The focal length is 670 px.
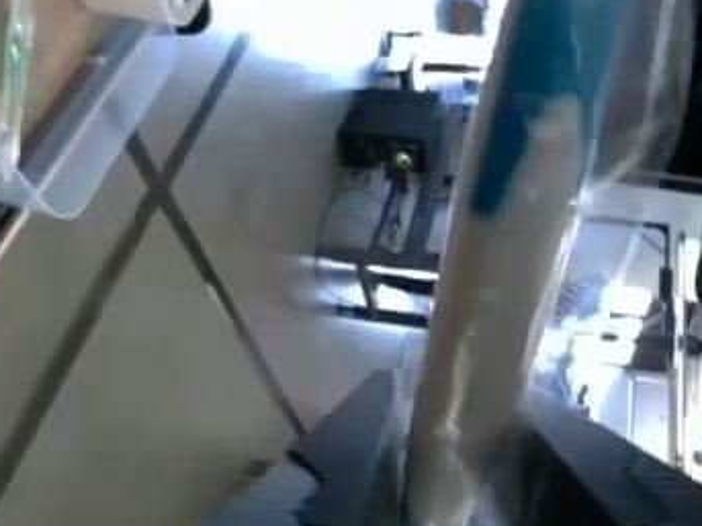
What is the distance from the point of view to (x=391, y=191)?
3777mm

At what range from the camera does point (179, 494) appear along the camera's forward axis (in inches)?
96.13

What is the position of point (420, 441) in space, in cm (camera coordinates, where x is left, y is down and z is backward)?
(-0.9, 2.3, -8.6)

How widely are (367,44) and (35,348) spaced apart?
283.2 cm

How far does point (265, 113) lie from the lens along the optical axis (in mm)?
2790

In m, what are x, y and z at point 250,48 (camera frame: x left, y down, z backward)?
(0.379, -0.823, -2.621)

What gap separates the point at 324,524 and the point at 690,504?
3.5 cm

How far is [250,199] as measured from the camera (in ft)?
8.988

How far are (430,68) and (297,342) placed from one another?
77.13 inches

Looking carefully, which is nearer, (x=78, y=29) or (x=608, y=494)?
(x=608, y=494)

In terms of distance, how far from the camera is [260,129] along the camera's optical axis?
278.1cm

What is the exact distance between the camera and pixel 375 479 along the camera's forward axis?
0.069 m

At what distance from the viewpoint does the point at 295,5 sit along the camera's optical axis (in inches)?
116.92

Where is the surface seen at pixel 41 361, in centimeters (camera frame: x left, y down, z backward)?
(78.3, 25.2, -173.7)

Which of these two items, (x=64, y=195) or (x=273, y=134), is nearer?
(x=64, y=195)

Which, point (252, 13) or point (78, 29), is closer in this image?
point (78, 29)

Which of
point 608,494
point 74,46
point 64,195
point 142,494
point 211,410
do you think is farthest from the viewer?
point 211,410

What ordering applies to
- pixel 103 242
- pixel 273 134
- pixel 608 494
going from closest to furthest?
pixel 608 494 → pixel 103 242 → pixel 273 134

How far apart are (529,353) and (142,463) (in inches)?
91.25

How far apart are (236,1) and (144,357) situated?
1.318 metres

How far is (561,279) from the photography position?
0.261 feet

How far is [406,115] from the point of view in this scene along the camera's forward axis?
3.605m

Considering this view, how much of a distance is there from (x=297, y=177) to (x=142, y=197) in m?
1.200
